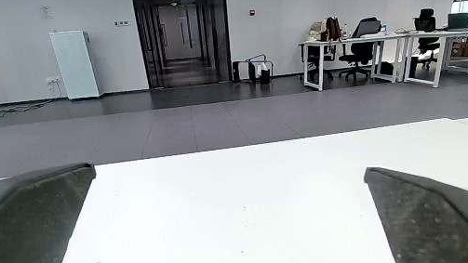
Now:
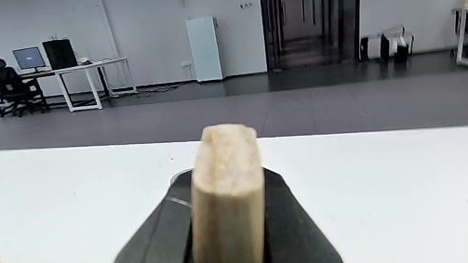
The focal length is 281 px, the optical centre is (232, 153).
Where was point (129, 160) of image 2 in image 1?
out of view
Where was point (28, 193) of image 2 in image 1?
out of view
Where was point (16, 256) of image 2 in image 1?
out of view
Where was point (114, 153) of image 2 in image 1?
out of view
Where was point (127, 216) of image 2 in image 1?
out of view
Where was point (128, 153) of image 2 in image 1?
out of view
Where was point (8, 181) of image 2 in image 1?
out of view
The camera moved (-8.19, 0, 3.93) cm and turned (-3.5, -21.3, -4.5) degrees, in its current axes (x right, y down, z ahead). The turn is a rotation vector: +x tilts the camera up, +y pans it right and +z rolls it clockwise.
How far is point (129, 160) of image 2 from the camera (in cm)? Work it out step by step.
Match in image 1: out of view, so can't triangulate
Estimated depth ≈ 43.0 cm
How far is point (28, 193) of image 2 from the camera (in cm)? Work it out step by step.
Match in image 1: out of view, so can't triangulate
Estimated depth ≈ 37.9 cm
